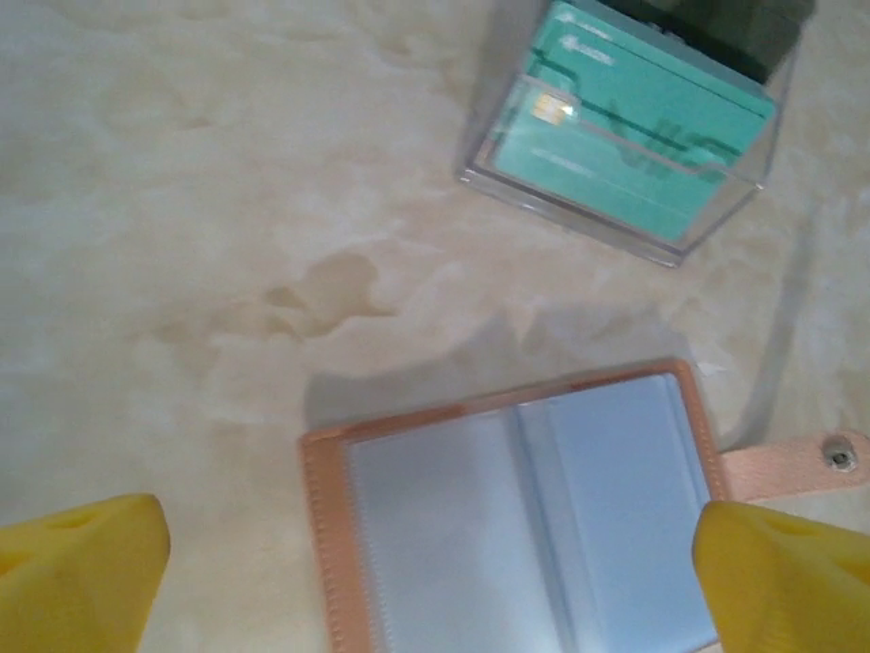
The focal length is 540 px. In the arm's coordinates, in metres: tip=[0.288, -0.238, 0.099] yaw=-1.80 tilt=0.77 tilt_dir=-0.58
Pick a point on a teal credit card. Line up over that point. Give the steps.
Teal credit card: pixel (623, 123)
Going straight down, the gripper lands at: (346, 500)
Error right in the picture ≈ 0.089 m
Error up in the picture ≈ 0.134 m
Picture right, in the arm's axes = (cos(yaw), sin(yaw)) = (cos(-1.80), sin(-1.80)) = (-0.227, -0.974)
Picture up, in the arm's axes = (-sin(yaw), cos(yaw)) = (0.974, -0.227)
Move = error right * picture right + error up * picture up = 0.089 * (-0.227, -0.974) + 0.134 * (0.974, -0.227) = (0.110, -0.117) m
Goal = tip + move = (0.288, -0.238) + (0.110, -0.117) = (0.398, -0.355) m
Length of the move = sqrt(0.110^2 + (-0.117)^2) = 0.161 m
Already lined up (within 0.02 m)? 0.161 >= 0.02, so no
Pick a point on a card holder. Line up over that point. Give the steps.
Card holder: pixel (521, 520)
Going straight down, the gripper lands at: (346, 500)
Error right in the picture ≈ 0.059 m
Error up in the picture ≈ -0.007 m
Picture right, in the arm's axes = (cos(yaw), sin(yaw)) = (cos(-1.80), sin(-1.80)) = (-0.227, -0.974)
Picture up, in the arm's axes = (-sin(yaw), cos(yaw)) = (0.974, -0.227)
Move = error right * picture right + error up * picture up = 0.059 * (-0.227, -0.974) + (-0.007) * (0.974, -0.227) = (-0.020, -0.056) m
Goal = tip + move = (0.288, -0.238) + (-0.020, -0.056) = (0.268, -0.294) m
Length of the move = sqrt((-0.020)^2 + (-0.056)^2) = 0.059 m
Already lined up (within 0.02 m)? 0.059 >= 0.02, so no
